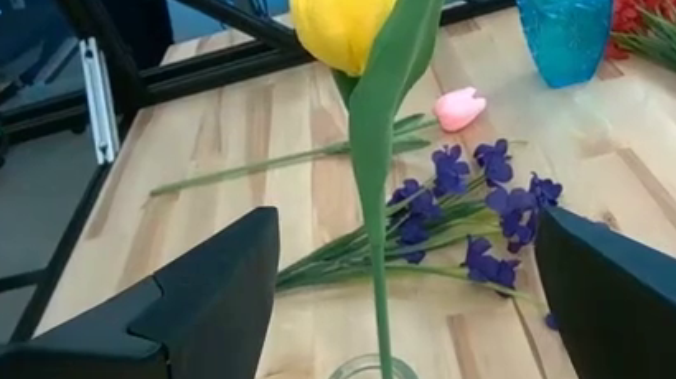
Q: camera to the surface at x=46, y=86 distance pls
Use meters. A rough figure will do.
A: About 3.11 m.
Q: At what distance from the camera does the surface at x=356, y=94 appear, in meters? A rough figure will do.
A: Depth: 0.14 m.
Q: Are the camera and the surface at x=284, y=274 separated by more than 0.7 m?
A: No.
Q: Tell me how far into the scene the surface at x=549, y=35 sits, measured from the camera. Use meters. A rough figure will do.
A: The camera is 0.46 m from the surface at x=549, y=35.
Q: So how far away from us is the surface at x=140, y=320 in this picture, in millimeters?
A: It's 65 mm away.
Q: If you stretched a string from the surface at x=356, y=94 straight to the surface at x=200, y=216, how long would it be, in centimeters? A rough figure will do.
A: 39 cm or so.
